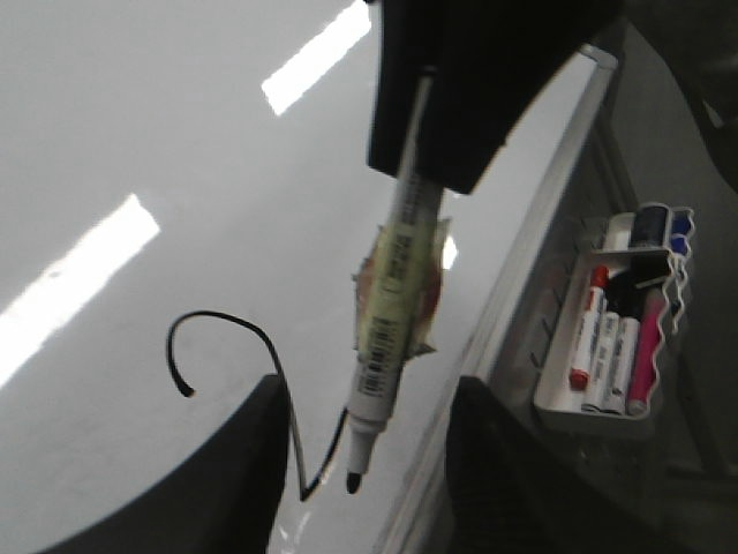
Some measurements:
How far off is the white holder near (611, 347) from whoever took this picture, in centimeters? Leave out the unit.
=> 46.7
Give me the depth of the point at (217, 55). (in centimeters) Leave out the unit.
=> 40.3
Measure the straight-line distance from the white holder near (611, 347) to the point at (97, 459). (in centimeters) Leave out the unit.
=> 38.7
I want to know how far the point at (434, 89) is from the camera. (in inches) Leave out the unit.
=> 6.2
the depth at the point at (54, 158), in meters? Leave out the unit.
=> 0.312
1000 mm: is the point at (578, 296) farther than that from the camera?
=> no
